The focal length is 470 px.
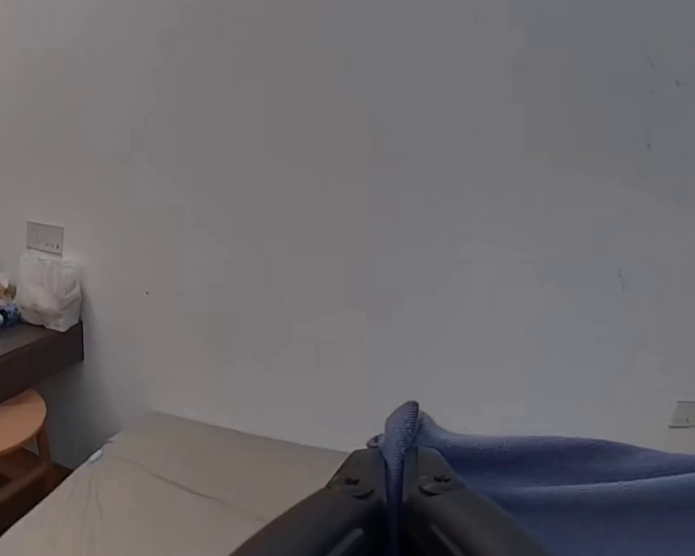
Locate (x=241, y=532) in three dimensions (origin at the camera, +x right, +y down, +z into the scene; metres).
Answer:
(-0.249, 0.576, 0.949)

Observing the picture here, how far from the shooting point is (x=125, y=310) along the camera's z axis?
4.505 feet

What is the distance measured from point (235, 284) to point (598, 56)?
1211 mm

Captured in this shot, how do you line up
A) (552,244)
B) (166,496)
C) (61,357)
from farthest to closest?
(61,357) → (552,244) → (166,496)

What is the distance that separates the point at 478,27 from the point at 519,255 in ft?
2.080

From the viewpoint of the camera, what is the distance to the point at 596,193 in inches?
44.44

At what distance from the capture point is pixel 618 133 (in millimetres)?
1094

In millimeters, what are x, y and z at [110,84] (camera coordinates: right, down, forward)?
(-753, -592, 1266)

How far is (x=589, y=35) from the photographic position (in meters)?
1.062

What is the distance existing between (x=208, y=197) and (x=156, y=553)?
3.019 feet

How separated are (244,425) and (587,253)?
1123mm

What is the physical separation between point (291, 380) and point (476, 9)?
1.165 m

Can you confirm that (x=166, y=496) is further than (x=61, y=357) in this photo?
No

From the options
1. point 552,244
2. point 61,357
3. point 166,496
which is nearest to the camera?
point 166,496

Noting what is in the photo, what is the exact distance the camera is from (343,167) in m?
1.212

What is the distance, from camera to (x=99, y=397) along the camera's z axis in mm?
1448

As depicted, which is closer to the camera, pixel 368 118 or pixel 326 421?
pixel 368 118

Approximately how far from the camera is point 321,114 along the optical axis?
1199 millimetres

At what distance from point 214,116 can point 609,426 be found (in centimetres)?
147.6

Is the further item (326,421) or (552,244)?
(326,421)

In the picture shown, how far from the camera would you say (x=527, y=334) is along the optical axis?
121.2 cm

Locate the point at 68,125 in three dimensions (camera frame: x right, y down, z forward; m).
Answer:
(-0.919, -0.479, 1.305)

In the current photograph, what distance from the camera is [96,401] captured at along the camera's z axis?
4.768ft
